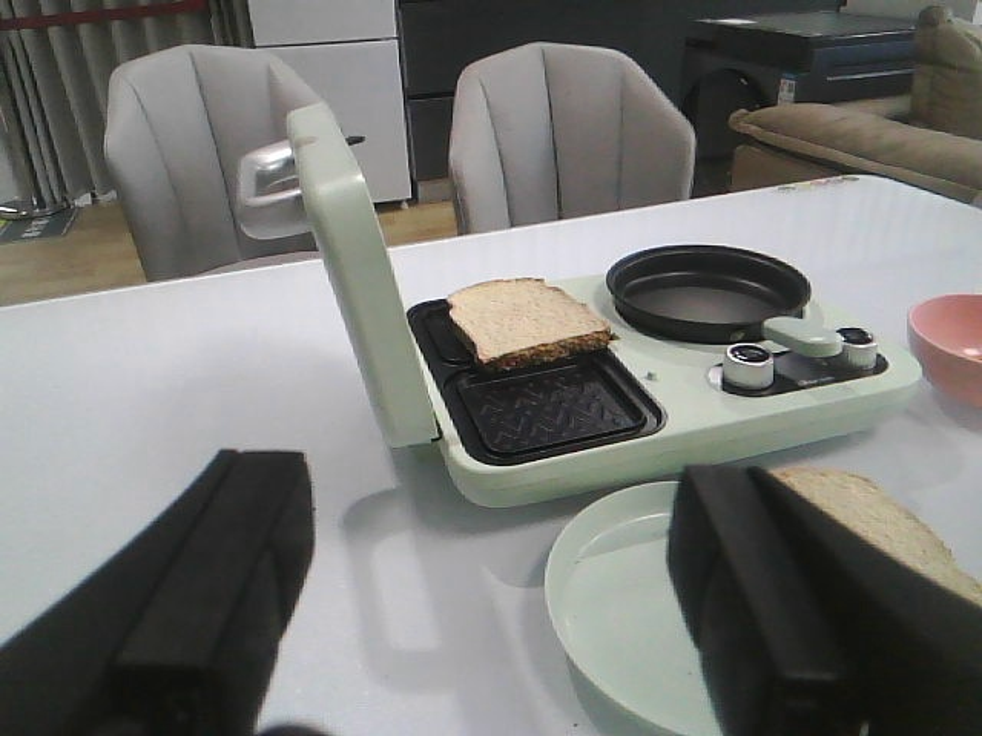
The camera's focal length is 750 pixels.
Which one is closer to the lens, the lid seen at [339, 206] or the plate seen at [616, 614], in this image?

lid

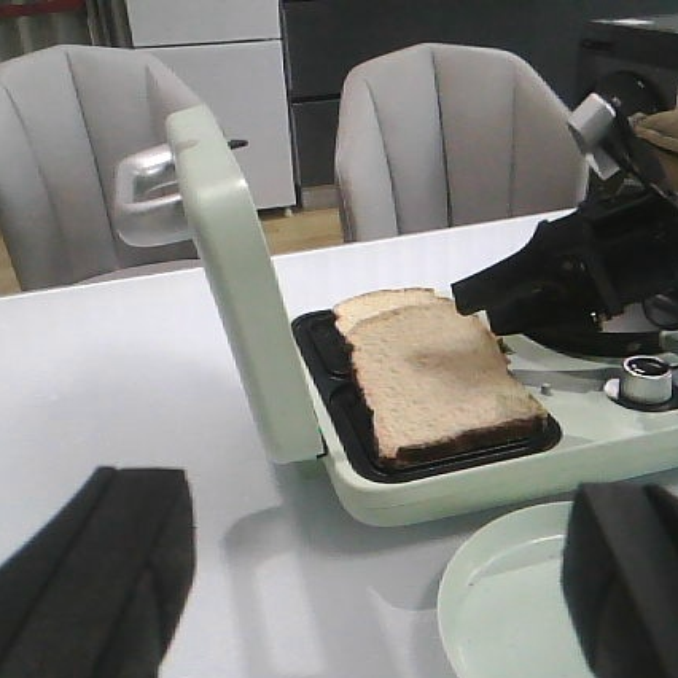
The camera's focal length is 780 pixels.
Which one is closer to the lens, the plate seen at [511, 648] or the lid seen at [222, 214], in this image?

lid

